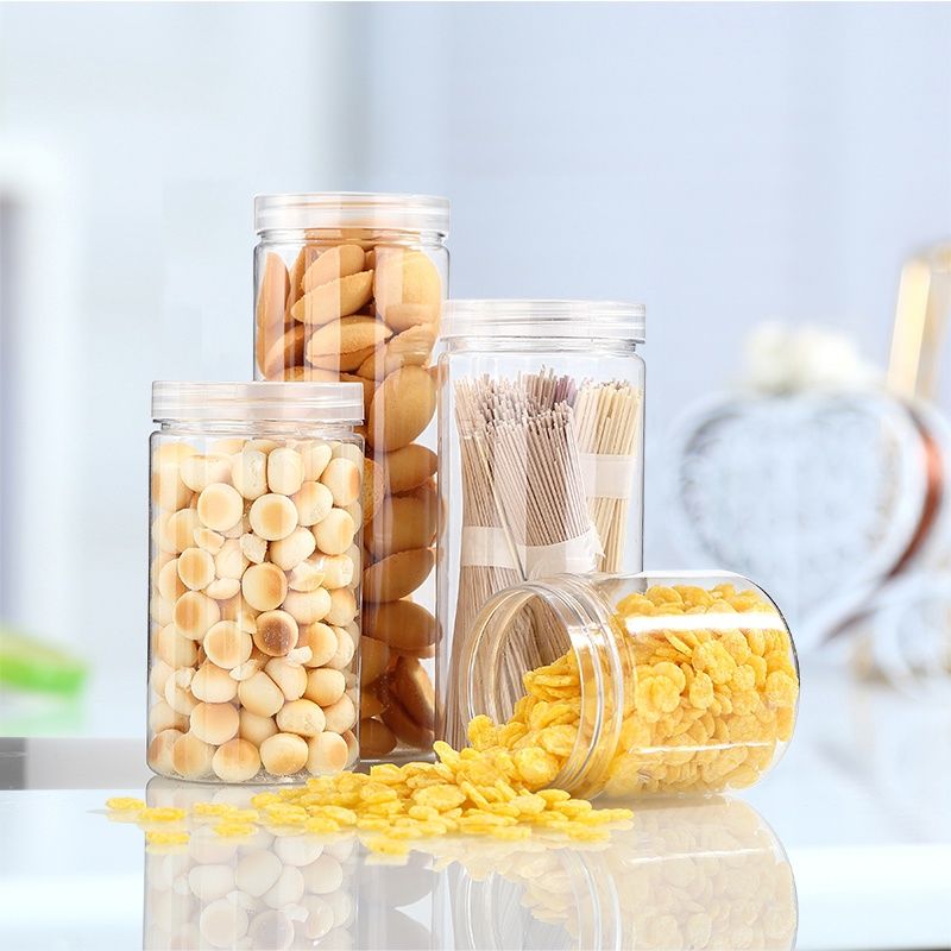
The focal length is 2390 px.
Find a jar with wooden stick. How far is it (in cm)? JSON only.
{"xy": [533, 458], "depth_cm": 99.6}
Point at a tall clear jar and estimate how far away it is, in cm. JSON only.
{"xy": [383, 345], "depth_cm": 103.0}
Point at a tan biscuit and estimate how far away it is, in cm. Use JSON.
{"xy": [270, 304], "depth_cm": 104.2}
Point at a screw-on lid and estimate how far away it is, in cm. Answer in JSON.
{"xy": [259, 402], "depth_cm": 97.3}
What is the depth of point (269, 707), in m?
0.968
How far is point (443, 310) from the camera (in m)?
1.026
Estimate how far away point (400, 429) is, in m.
1.032
